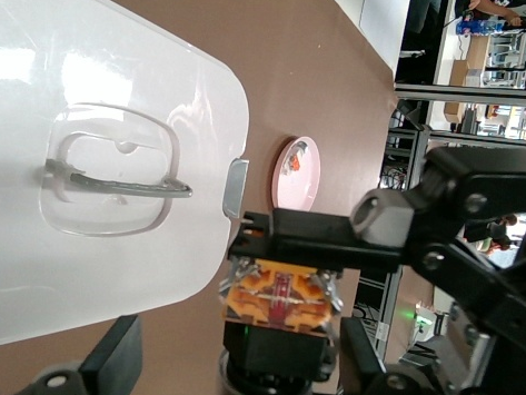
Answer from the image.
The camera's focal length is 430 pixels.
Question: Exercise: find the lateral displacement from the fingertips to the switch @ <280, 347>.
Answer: right: 1.6 cm

